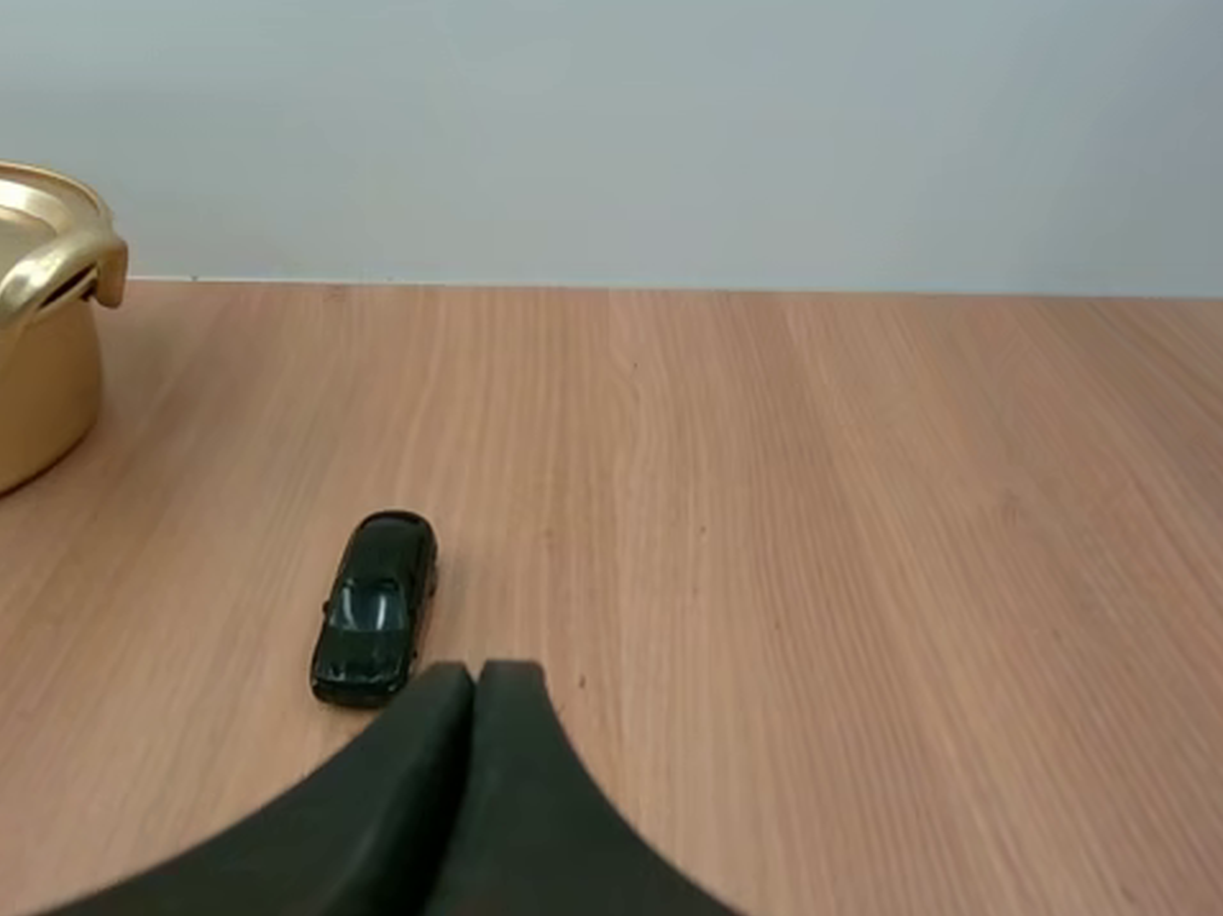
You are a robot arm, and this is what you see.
How wide is the small dark toy car located at [372, 605] from the gripper's point of view? Measure in millimeters. Digits only.
28
What's the camera depth reading for the small dark toy car located at [372, 605]? Measure in millimeters. Digits only.
279
